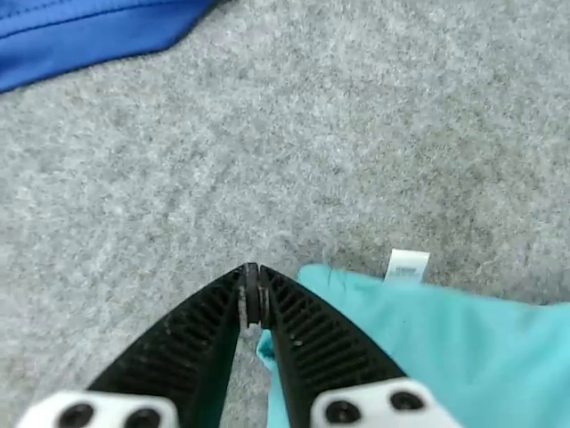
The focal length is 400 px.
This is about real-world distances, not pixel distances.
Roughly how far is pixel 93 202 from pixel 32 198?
22 millimetres

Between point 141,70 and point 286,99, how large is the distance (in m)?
0.058

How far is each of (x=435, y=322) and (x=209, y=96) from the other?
0.126 m

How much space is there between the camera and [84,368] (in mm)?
157

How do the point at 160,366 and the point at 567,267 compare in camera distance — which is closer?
the point at 160,366

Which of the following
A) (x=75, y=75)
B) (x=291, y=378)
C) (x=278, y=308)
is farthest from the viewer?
(x=75, y=75)

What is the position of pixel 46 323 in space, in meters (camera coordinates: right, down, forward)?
(-0.087, 0.044, 0.155)

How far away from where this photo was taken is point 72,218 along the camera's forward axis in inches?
6.14

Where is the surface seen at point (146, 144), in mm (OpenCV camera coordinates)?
(-50, -25, 159)

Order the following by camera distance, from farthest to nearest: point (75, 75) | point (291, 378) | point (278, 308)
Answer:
point (75, 75) → point (278, 308) → point (291, 378)

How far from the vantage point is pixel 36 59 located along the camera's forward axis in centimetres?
14.9

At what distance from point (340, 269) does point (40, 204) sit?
120mm

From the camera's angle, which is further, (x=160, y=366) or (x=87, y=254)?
(x=87, y=254)

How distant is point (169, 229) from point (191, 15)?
0.083 m

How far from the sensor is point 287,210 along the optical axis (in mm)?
166

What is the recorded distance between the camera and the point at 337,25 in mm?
168

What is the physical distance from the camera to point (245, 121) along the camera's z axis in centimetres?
16.3

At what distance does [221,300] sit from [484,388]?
11.7 centimetres

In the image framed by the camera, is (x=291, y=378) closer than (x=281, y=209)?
Yes

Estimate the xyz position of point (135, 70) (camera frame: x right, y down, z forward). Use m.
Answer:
(-0.054, -0.053, 0.158)

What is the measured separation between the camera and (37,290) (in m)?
0.155

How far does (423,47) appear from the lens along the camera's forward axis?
0.174 metres

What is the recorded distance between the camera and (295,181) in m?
0.166
